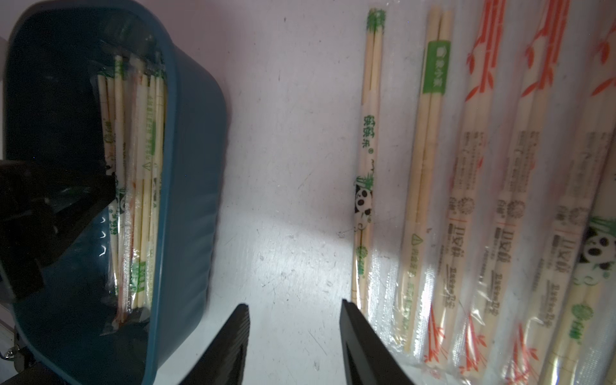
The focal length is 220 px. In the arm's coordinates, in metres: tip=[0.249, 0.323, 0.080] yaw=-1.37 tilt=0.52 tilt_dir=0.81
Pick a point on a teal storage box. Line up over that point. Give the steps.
Teal storage box: at (61, 35)
Where the gripper would land: (329, 262)
Offset right in the image: about -0.187 m
Offset up in the image: about 0.151 m
Image right, in the arm's axes = (cos(yaw), sin(yaw)) = (cos(-1.37), sin(-1.37)) = (0.199, -0.980)
Image up, in the arm's axes = (-sin(yaw), cos(yaw)) = (0.980, 0.199)
Move = offset right * image right + offset up * image up = -0.187 * (0.199, -0.980) + 0.151 * (0.980, 0.199) = (0.111, 0.213) m
Goal = tip + move = (0.249, 0.323) + (0.111, 0.213) = (0.360, 0.536) m
Length of the move = sqrt(0.111^2 + 0.213^2) = 0.240 m
Lined up before the move (within 0.02 m)? 0.240 >= 0.02, so no
